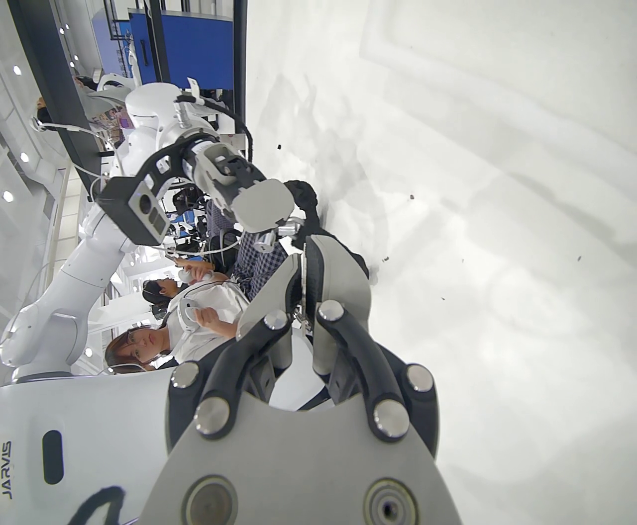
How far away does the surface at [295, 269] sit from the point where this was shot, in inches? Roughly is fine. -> About 4 inches.
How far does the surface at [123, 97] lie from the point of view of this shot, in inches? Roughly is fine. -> About 70 inches.
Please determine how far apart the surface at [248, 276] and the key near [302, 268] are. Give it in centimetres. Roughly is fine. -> About 103 centimetres.
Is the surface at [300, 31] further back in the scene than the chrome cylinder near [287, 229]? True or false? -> True.
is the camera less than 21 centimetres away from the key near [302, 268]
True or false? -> True.
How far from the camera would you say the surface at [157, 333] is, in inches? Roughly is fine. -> About 42 inches.
